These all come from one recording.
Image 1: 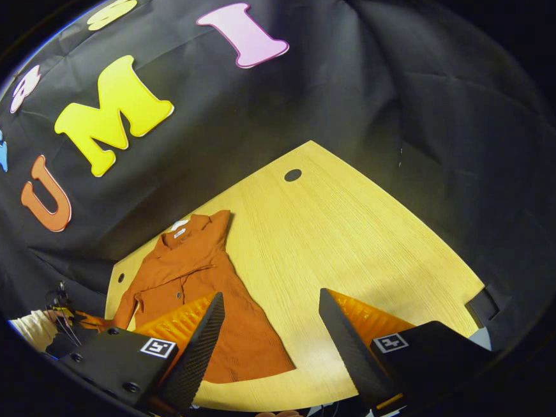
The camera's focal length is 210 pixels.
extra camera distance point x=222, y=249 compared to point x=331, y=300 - 39 cm.
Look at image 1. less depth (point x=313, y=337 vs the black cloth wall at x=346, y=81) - Point x=313, y=337.
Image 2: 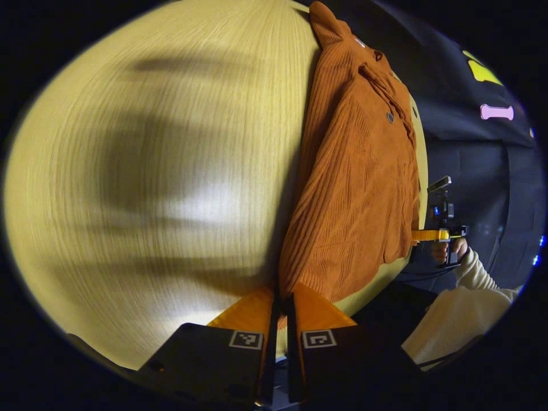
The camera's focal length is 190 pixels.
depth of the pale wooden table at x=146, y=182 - 8 cm.
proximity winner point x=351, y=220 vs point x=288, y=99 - Point x=288, y=99.
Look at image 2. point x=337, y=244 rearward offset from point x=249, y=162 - 5 cm.
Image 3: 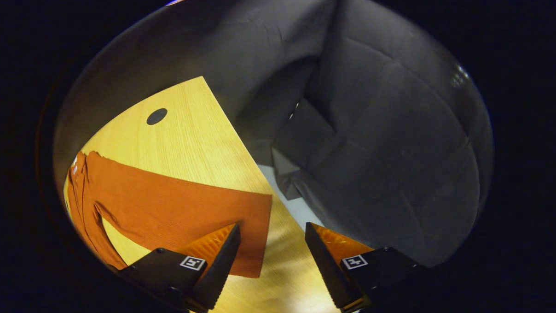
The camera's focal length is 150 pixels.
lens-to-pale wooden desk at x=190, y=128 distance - 20 cm.
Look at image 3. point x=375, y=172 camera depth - 47 cm.
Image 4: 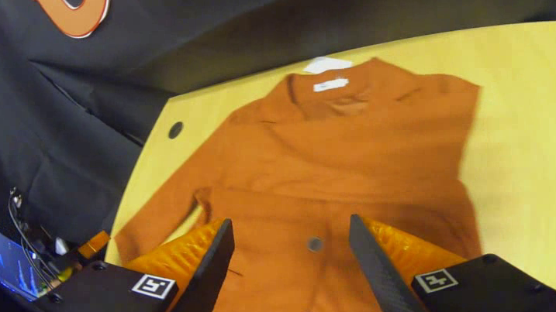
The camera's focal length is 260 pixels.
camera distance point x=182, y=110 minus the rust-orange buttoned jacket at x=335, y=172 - 37 cm.
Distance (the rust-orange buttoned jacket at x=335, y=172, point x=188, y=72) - 46 cm.
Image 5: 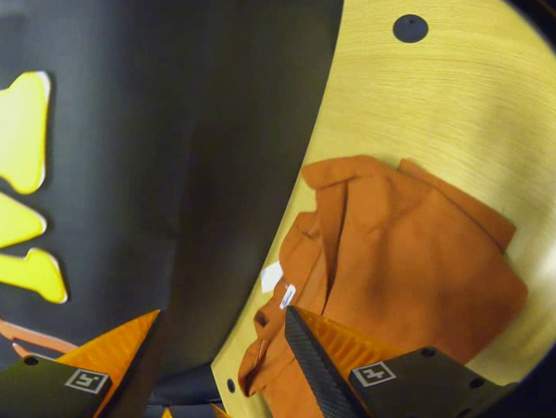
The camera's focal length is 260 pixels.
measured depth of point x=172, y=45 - 21 cm.
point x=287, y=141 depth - 37 cm.
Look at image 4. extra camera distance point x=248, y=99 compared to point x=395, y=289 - 45 cm.
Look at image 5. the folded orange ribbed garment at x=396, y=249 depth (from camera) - 24 cm.
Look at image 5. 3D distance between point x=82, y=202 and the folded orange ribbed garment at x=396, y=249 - 35 cm.
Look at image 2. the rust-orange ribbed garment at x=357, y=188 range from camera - 17 cm.
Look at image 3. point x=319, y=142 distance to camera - 61 cm.
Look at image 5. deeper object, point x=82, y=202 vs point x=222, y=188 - Point x=222, y=188.
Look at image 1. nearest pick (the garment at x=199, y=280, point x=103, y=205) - The garment at x=199, y=280.
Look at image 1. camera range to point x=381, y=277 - 29 cm.
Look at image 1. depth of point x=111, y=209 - 56 cm.
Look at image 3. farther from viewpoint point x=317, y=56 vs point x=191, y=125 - Point x=317, y=56.
